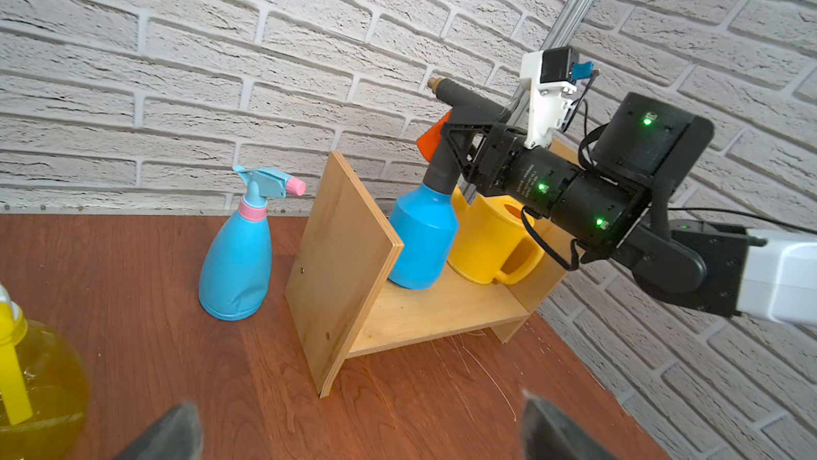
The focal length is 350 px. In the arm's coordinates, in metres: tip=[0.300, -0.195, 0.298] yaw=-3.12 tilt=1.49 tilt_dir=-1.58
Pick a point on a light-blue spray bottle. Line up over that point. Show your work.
Light-blue spray bottle: at (235, 276)
Where the gripper would land: below the image
Offset right in the image ≈ -0.079 m
Offset up in the image ≈ 0.254 m
Image right, in the arm's axes = (cos(yaw), sin(yaw)) = (cos(-3.12), sin(-3.12)) = (-1.000, -0.022)
Image up, in the arm's axes = (-sin(yaw), cos(yaw)) = (0.022, -1.000)
Move = offset right × image right + offset up × image up = -0.079 × (-1.000, -0.022) + 0.254 × (0.022, -1.000) = (0.085, -0.252) m
Target = tip + move = (0.300, -0.195) + (0.085, -0.252) = (0.385, -0.447) m
Distance to move = √(0.085² + (-0.252)²) = 0.266 m
Lined up already (within 0.02 m)? 0.266 ≥ 0.02, so no
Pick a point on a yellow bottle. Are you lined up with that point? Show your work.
Yellow bottle: at (5, 396)
Where the gripper would land: below the image
Offset right in the image ≈ -0.156 m
Offset up in the image ≈ 0.060 m
Image right, in the arm's axes = (cos(yaw), sin(yaw)) = (cos(-3.12), sin(-3.12)) = (-1.000, -0.022)
Image up, in the arm's axes = (-sin(yaw), cos(yaw)) = (0.022, -1.000)
Move = offset right × image right + offset up × image up = -0.156 × (-1.000, -0.022) + 0.060 × (0.022, -1.000) = (0.157, -0.057) m
Target = tip + move = (0.300, -0.195) + (0.157, -0.057) = (0.457, -0.252) m
Distance to move = √(0.157² + (-0.057)²) = 0.167 m
Lined up (within 0.02 m)? 0.167 ≥ 0.02, so no
